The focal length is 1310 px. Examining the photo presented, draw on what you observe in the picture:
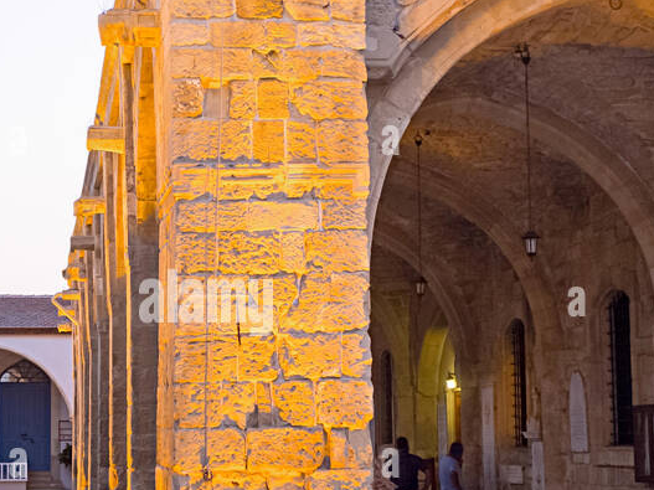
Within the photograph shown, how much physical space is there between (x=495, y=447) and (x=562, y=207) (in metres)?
3.73

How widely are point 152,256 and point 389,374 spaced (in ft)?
35.3

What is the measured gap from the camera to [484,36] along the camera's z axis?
909cm

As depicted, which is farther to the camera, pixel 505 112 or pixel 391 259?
pixel 391 259

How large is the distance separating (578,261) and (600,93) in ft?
9.89

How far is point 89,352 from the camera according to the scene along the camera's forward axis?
791 inches

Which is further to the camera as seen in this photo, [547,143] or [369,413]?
[547,143]

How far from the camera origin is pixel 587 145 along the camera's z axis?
12.5m

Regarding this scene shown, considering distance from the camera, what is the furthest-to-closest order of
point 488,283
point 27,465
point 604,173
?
point 27,465, point 488,283, point 604,173

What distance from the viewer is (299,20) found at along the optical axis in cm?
838

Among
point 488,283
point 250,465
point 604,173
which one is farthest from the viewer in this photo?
point 488,283

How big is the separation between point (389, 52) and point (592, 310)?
650 cm

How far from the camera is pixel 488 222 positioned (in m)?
15.6

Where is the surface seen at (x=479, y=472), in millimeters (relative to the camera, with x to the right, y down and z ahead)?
(2053, 3065, 17705)

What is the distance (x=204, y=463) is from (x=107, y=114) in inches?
362

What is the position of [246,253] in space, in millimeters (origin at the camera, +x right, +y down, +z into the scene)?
(-499, 55, 8085)

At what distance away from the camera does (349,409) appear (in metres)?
8.05

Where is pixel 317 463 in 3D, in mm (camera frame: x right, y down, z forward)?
(-59, 1340, 7981)

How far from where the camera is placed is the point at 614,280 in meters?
13.8

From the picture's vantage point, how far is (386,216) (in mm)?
17702

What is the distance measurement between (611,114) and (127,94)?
442cm

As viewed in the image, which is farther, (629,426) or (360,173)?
(629,426)

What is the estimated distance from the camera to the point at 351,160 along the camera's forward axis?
8323 millimetres
